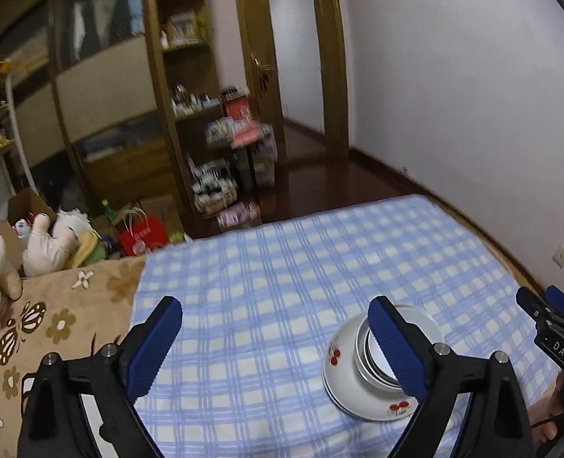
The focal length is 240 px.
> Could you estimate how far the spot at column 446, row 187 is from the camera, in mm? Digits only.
1290
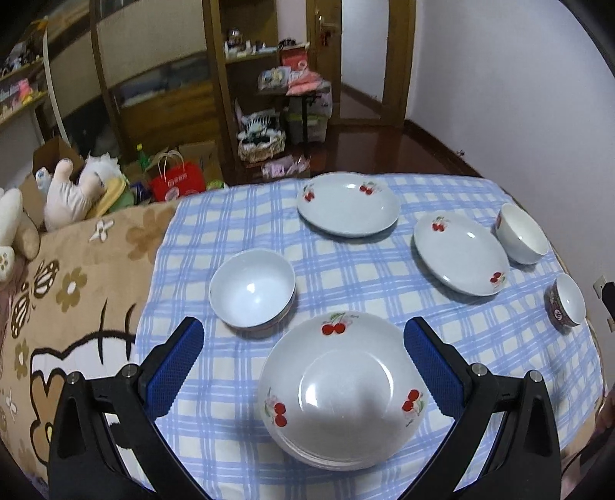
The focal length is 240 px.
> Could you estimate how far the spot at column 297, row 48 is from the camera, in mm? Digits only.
1172
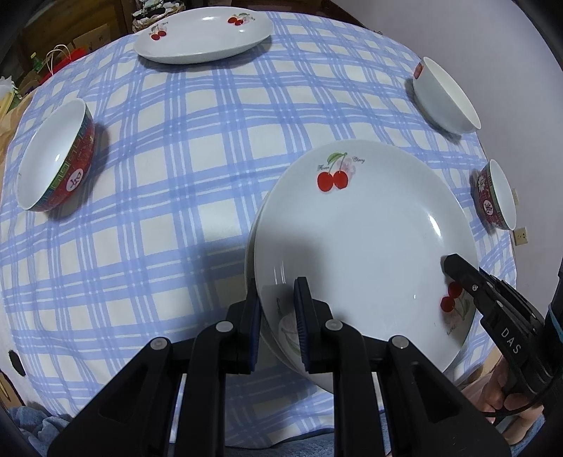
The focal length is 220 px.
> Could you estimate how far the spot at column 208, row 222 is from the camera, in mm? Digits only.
157
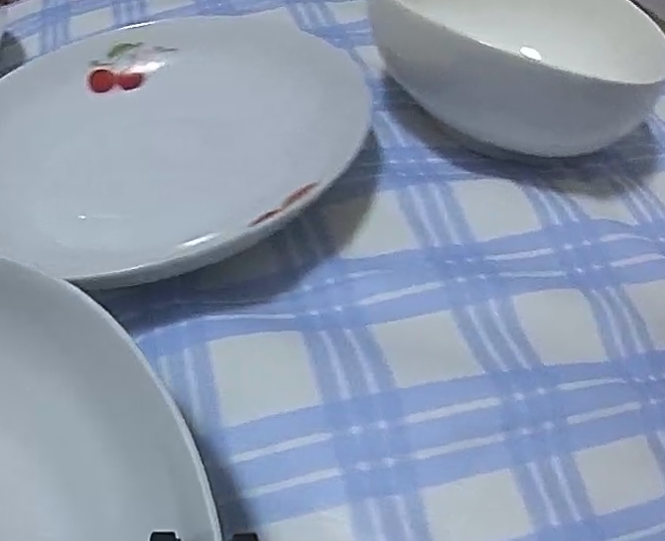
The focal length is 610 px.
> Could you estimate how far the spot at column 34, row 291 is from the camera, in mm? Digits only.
140
